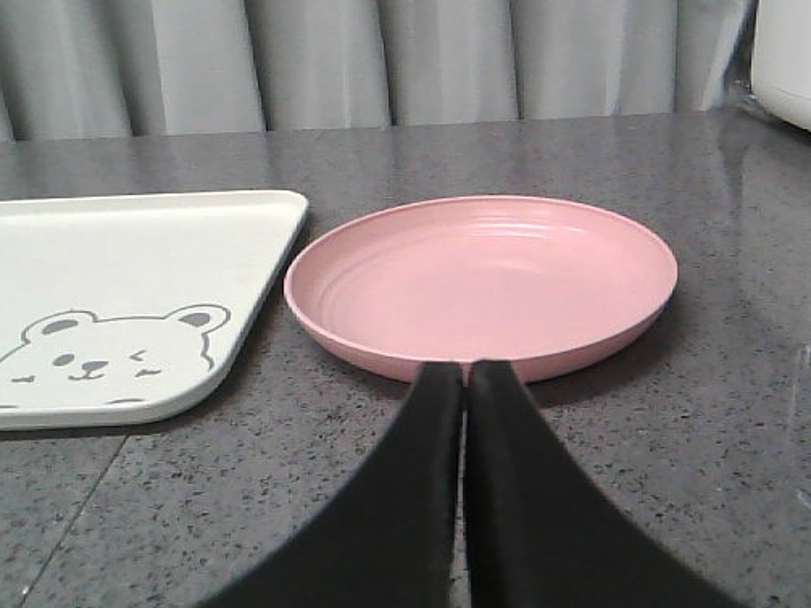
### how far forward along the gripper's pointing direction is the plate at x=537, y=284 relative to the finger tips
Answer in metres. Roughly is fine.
Around 0.29m

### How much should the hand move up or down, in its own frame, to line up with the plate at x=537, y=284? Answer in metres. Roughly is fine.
Down by 0.12m

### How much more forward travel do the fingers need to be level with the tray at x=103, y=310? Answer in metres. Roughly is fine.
Around 0.29m

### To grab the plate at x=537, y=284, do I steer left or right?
Right

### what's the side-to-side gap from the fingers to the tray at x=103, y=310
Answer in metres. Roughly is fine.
Left by 0.19m

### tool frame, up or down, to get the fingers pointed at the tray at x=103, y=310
Down

